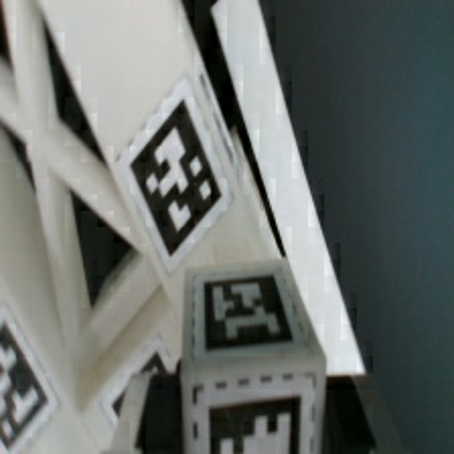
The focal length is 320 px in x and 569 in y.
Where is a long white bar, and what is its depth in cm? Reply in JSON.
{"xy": [240, 25], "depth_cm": 15.4}
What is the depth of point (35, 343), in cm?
14.0
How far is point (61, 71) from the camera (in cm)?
17.8
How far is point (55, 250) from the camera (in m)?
0.149
